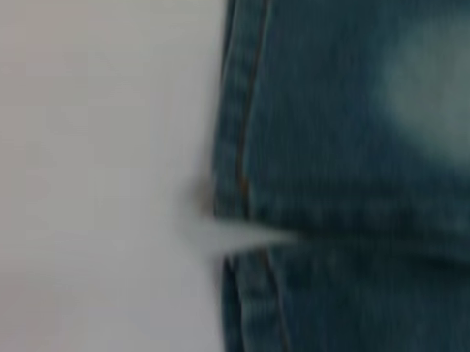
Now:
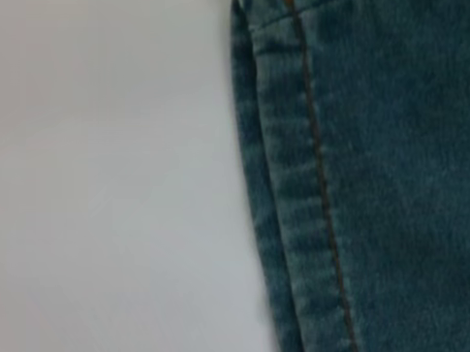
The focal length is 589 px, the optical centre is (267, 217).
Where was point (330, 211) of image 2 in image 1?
out of view
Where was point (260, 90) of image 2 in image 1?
[244, 323]
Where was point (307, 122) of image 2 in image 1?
[280, 348]
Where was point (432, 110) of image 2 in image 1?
[374, 341]
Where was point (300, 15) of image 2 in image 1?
[274, 274]
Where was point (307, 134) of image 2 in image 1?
out of view
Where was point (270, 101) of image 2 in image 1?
[252, 333]
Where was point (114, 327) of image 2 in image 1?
out of view
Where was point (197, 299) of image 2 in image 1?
out of view
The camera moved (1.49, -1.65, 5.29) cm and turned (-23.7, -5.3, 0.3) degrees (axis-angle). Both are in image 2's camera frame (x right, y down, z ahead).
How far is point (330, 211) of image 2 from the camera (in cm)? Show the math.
Match in image 1: out of view, so can't triangulate
Depth by eye ≈ 17.8 cm
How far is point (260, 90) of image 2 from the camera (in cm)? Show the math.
Match in image 1: (244, 323)
Lens distortion: small
With the camera's turn undone = (244, 323) rotated by (23.7, 5.3, -0.3) degrees = (299, 75)
Shift in x = 299 - 260 = 39 px
Pixels from centre = 299 - 267 = 32 px
Depth = (focal length × move right - pixels from centre × move ahead) / shift = (589 × 1.49 - 32 × 5.29) / 39 = (877.61 - 169.28) / 39 = 708.33 / 39 = 18.2 cm
